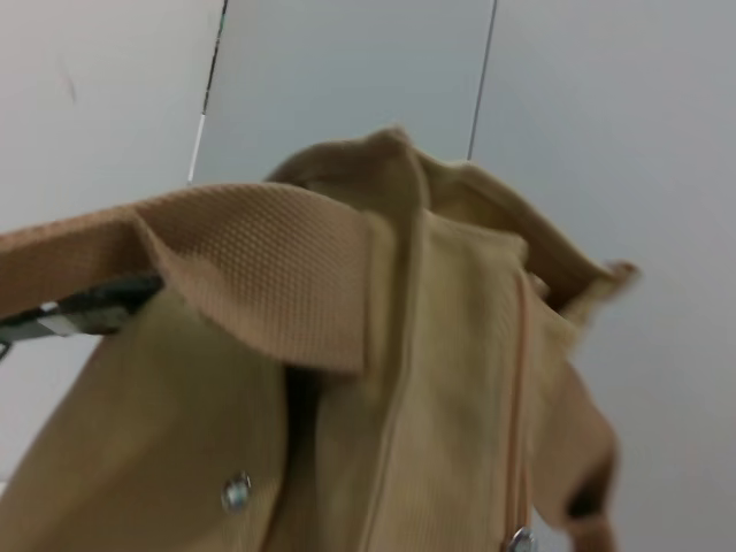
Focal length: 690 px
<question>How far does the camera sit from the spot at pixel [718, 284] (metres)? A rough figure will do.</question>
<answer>0.49</answer>
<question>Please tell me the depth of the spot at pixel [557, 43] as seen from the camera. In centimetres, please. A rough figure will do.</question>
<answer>60</answer>
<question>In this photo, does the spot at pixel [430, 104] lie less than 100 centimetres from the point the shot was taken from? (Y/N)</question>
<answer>Y</answer>
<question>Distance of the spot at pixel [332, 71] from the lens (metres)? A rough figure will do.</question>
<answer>0.75</answer>
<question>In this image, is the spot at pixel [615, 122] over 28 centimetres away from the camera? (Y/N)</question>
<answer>Y</answer>
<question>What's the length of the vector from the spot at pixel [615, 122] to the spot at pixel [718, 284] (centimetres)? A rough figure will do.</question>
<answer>15</answer>
